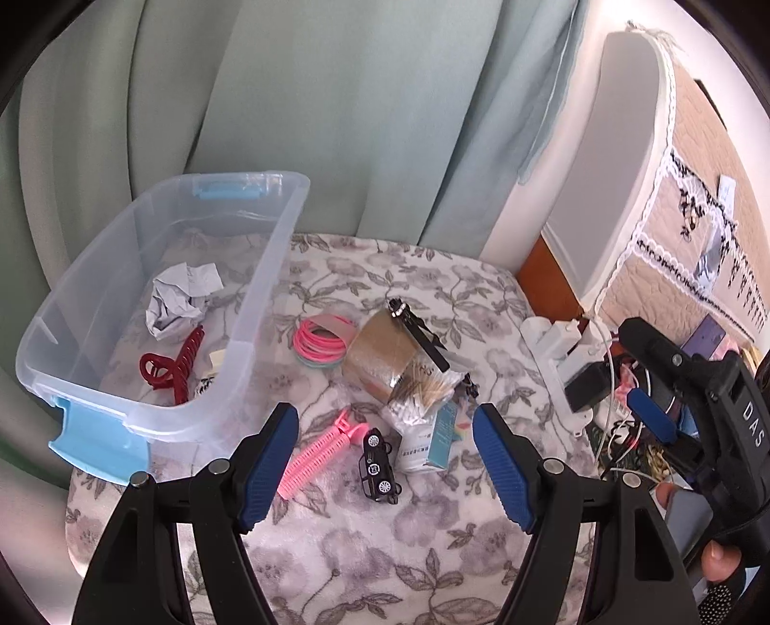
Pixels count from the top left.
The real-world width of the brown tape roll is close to 5.4 centimeters.
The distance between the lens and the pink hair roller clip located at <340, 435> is 25.7 centimeters.
